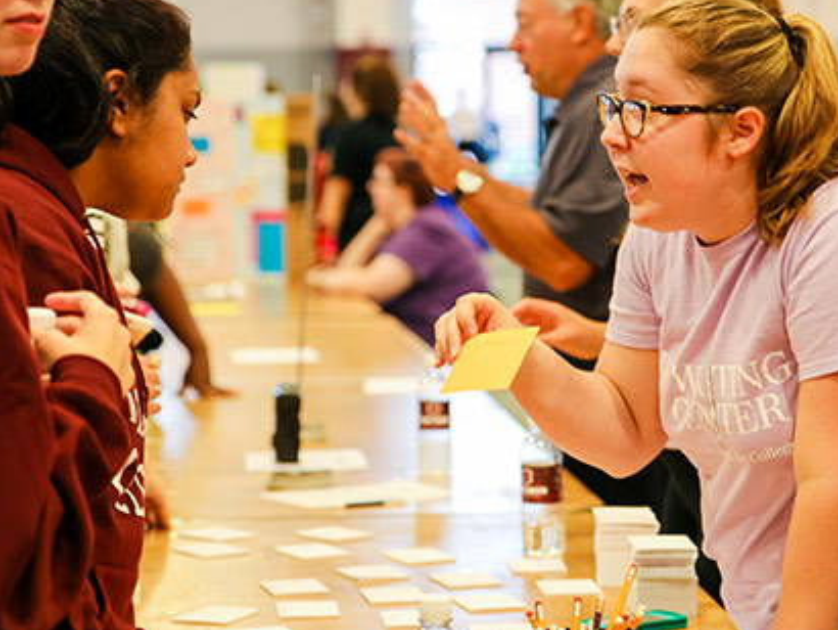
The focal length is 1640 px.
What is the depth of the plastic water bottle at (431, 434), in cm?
348.6
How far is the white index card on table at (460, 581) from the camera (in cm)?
250.0
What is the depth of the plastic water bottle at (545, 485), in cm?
292.6
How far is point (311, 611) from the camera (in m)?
2.36
